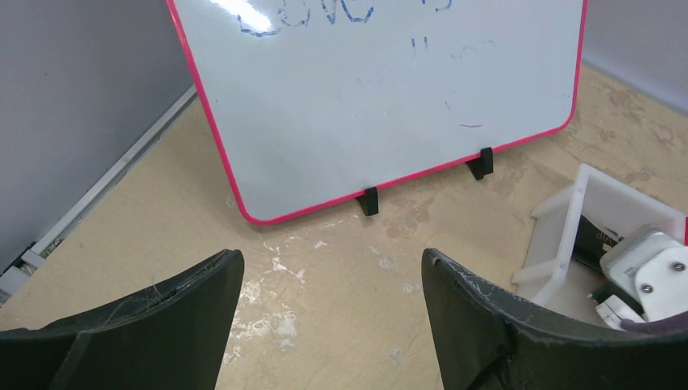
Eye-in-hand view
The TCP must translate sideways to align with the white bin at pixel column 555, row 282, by 19.5 centimeters right.
